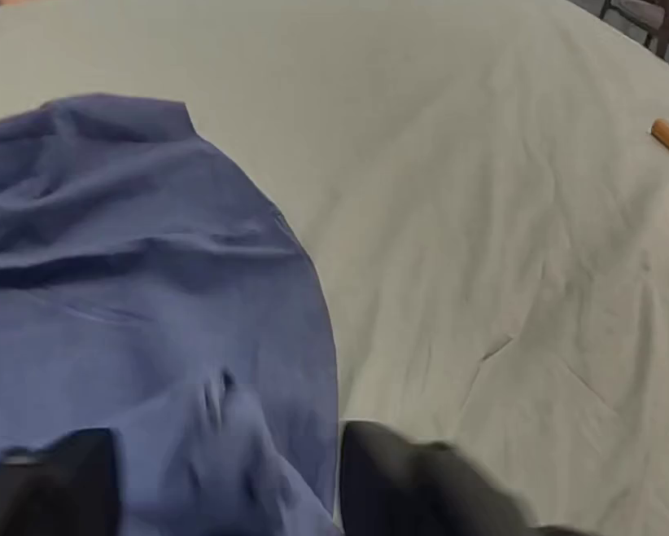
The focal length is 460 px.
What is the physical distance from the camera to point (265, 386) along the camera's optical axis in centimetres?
17.4

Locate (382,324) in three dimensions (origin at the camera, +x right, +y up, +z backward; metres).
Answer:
(0.022, -0.026, -0.211)

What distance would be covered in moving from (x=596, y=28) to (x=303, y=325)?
2.390ft

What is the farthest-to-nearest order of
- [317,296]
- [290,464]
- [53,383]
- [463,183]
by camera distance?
[463,183] > [317,296] > [53,383] > [290,464]

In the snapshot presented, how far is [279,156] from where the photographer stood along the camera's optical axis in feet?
0.951

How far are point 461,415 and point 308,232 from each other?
121 millimetres

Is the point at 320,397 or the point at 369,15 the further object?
the point at 369,15

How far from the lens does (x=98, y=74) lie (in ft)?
1.202

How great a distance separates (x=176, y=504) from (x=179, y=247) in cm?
13.3

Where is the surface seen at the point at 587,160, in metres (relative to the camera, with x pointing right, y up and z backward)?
(0.198, 0.077, -0.323)

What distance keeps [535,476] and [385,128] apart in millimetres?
245

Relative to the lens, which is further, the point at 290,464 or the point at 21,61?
the point at 21,61

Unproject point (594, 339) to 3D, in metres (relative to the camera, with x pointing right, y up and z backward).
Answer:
(0.133, -0.037, -0.214)

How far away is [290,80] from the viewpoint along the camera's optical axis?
36.8 cm

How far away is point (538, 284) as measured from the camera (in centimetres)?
23.5

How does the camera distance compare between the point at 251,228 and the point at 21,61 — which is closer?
the point at 251,228

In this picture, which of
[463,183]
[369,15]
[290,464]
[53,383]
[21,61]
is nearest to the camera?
[290,464]

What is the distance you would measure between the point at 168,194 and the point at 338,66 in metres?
0.232

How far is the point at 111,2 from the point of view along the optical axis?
1.774 feet

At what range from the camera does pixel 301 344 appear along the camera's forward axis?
190 millimetres

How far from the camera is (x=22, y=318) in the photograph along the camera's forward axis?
184 mm

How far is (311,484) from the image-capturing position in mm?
156

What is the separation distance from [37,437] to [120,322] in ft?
0.207
